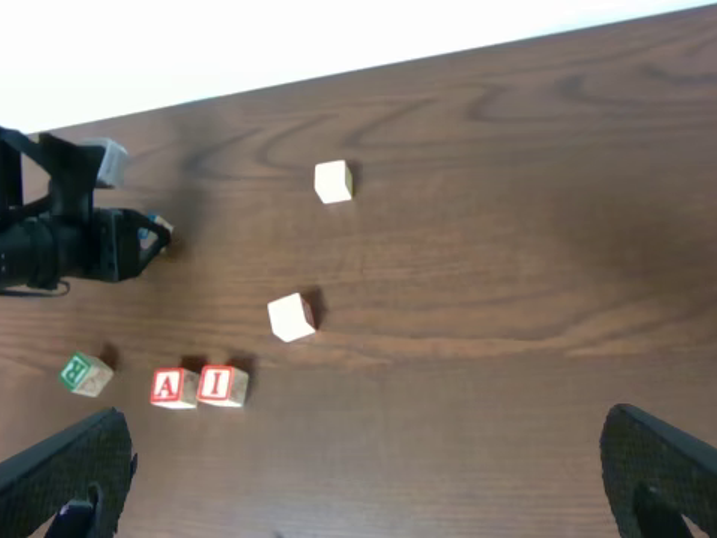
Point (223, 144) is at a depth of 22.8 inches.
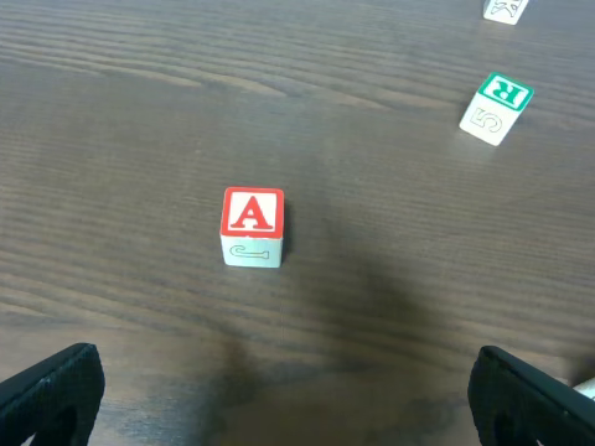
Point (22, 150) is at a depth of 9.8 inches.
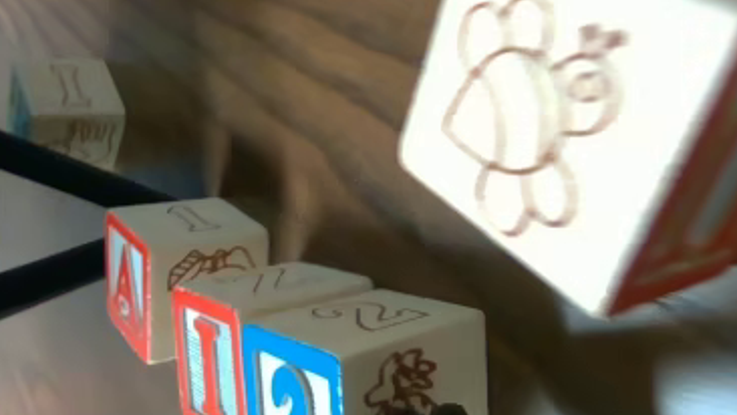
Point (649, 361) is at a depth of 3.3 inches.
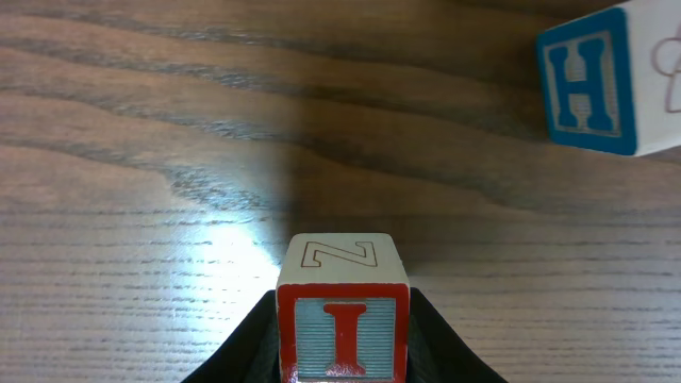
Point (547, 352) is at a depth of 4.6 inches.
